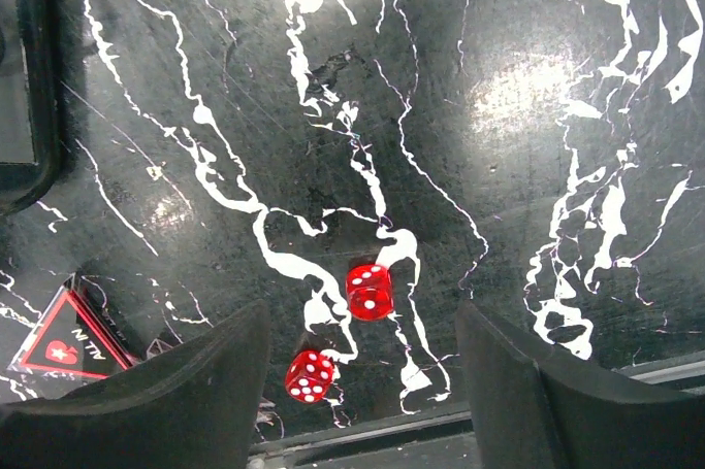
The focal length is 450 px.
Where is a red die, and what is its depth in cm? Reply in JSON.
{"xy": [367, 282], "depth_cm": 18.4}
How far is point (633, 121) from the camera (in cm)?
16.1
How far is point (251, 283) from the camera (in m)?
0.201
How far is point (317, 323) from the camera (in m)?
0.212
